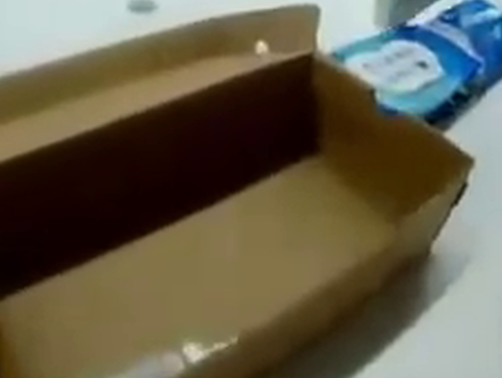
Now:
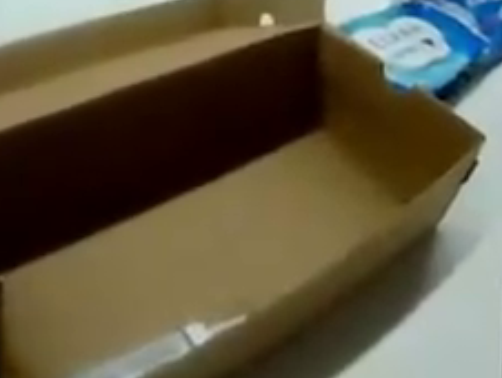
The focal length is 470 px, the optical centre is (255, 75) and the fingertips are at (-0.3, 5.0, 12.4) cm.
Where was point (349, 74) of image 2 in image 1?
[342, 100]
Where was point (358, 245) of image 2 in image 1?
[351, 267]
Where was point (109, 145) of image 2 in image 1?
[109, 173]
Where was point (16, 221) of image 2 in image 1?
[19, 247]
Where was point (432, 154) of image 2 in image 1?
[422, 178]
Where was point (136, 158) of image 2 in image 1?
[135, 185]
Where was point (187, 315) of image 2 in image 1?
[184, 336]
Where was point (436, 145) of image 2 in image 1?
[426, 169]
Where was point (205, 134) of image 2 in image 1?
[202, 161]
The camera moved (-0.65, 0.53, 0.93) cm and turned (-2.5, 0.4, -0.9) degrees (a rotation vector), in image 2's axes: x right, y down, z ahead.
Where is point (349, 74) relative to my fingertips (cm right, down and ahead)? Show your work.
Match in image 1: (342, 100)
Lens distortion: small
Corrected for the turn = (342, 100) rotated by (2.5, -0.4, 0.9) degrees = (338, 81)
Parallax in x = 338 - 349 = -11 px
Pixels from centre = 338 - 255 = 83 px
Depth = (focal length * move right - pixels from centre * move ahead) / parallax = (470 * (-0.65) - 83 * 0.93) / (-11) = (-305.5 - 77.19) / (-11) = -382.69 / (-11) = 34.8 cm
Right of the camera = (x - centre x) * depth / focal length = (349 - 255) * 34.8 / 470 = 7.0 cm
Down from the camera = (y - centre y) * depth / focal length = (74 - 75) * 34.8 / 470 = -0.1 cm
From the fingertips = (right, down, depth) - fingertips = (7.0, -0.1, 34.8) - (-0.3, 5.0, 12.4) = (7.3, -5.1, 22.4) cm
If I closed now, would that point be between the fingertips? no
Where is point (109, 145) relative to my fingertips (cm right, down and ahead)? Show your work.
Match in image 1: (109, 173)
Lens distortion: small
Corrected for the turn = (109, 173) rotated by (2.5, -0.4, 0.9) degrees = (105, 150)
Parallax in y = 150 - 145 = 5 px, too small to triangulate
Depth by eye ~ 27.8 cm
Right of the camera ~ -9.0 cm
Down from the camera ~ 4.3 cm
From the fingertips = (right, down, depth) - fingertips = (-9.0, 4.3, 27.8) - (-0.3, 5.0, 12.4) = (-8.7, -0.7, 15.4) cm
If I closed now, would that point be between the fingertips? no
